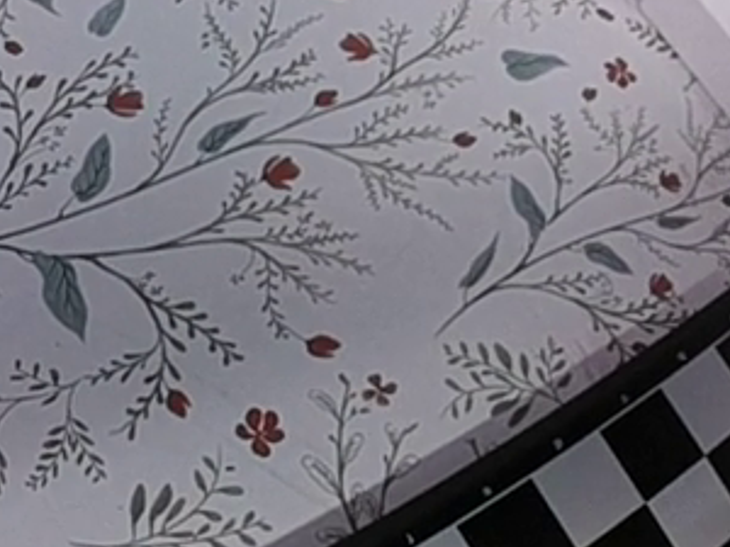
Pixel x=519, y=178 appears at a camera distance of 34 cm.
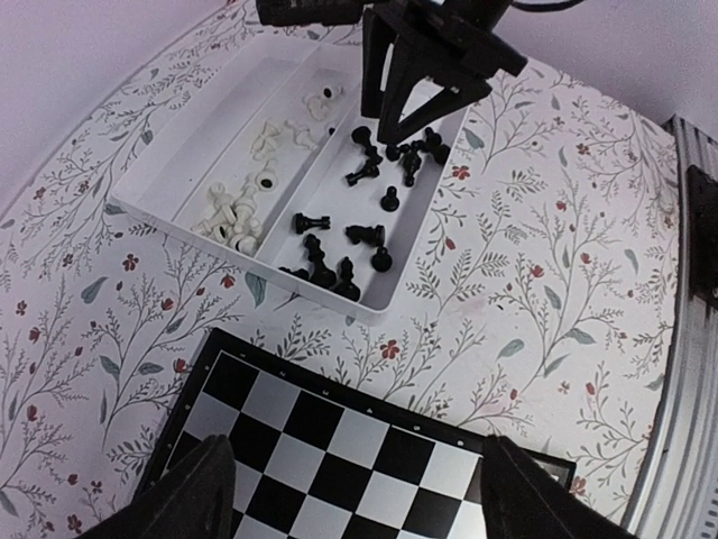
Pixel x=578, y=495 appears at a camera distance of 22 cm.
